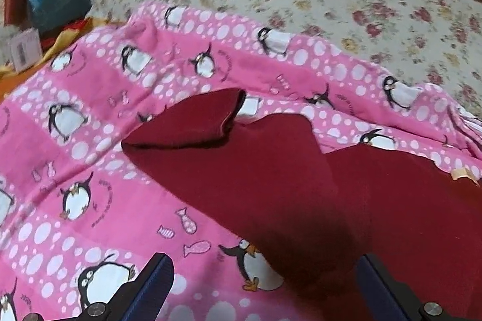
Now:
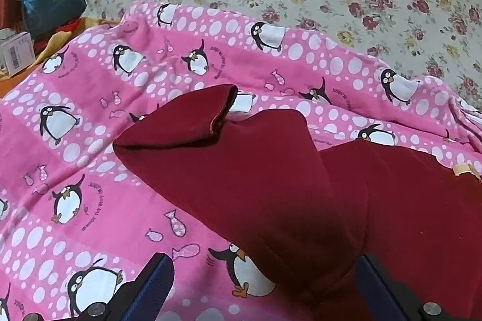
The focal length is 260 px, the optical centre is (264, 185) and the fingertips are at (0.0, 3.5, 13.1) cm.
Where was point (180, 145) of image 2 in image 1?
[189, 145]
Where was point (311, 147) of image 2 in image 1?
[316, 150]
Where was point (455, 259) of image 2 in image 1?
[452, 259]
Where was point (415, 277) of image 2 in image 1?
[415, 278]
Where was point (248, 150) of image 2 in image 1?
[257, 152]
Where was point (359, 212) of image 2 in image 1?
[361, 213]
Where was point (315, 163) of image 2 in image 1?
[319, 165]
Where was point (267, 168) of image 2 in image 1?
[276, 169]
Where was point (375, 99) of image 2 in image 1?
[377, 105]
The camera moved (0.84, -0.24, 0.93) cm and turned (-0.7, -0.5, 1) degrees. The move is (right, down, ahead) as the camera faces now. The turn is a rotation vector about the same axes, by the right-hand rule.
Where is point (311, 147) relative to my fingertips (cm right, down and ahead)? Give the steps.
Same point in image 1: (316, 150)
Lens distortion: small
Without the rotation = (316, 150) rotated by (0.7, 0.5, -1) degrees = (318, 146)
Disparity in x = 318 − 311 = 7 px, too small to triangulate
Estimated depth ≈ 19.5 cm
Right of the camera = (x − centre x) × depth / focal length = (311 − 264) × 19.5 / 260 = 3.5 cm
Down from the camera = (y − centre y) × depth / focal length = (147 − 185) × 19.5 / 260 = -2.9 cm
From the fingertips = (right, down, depth) − fingertips = (3.5, -2.9, 19.5) − (0.0, 3.5, 13.1) = (3.5, -6.4, 6.4) cm
Between the fingers? no
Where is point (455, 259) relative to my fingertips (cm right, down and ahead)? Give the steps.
Same point in image 1: (452, 259)
Lens distortion: too large to triangulate
Estimated depth ≈ 15.4 cm
Right of the camera ≈ 14.7 cm
Down from the camera ≈ 5.7 cm
From the fingertips = (right, down, depth) − fingertips = (14.7, 5.7, 15.4) − (0.0, 3.5, 13.1) = (14.7, 2.2, 2.3) cm
Between the fingers? no
